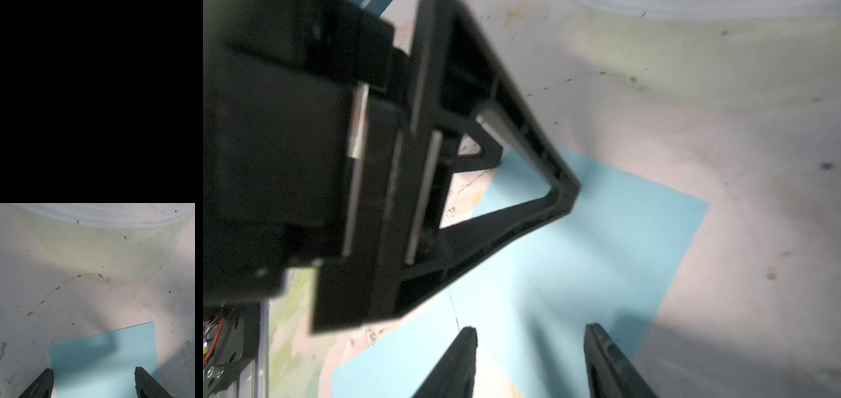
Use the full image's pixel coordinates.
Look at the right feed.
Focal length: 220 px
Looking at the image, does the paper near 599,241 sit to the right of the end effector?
Yep
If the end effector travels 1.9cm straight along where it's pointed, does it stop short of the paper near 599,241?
Yep
